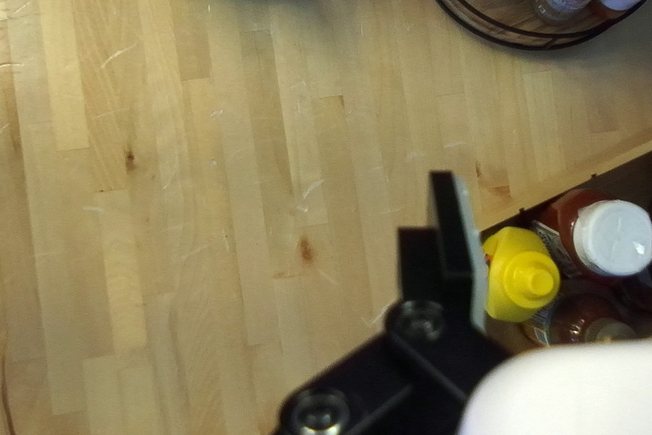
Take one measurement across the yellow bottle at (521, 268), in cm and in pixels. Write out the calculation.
True span ~ 6.7 cm
Opposite edges: (519, 228), (524, 320)
Span in pixels = sqrt((524 - 519)**2 + (320 - 228)**2) = 92 px
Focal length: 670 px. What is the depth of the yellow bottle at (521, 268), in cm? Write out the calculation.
Distance = focal length * true span / span in pixels = 670 * 6.7 / 92 = 48.8 cm
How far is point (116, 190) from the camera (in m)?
0.584
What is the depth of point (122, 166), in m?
0.586
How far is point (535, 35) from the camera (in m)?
0.599
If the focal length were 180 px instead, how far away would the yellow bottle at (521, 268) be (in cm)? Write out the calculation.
Distance = focal length * true span / span in pixels = 180 * 6.7 / 92 = 13.1 cm
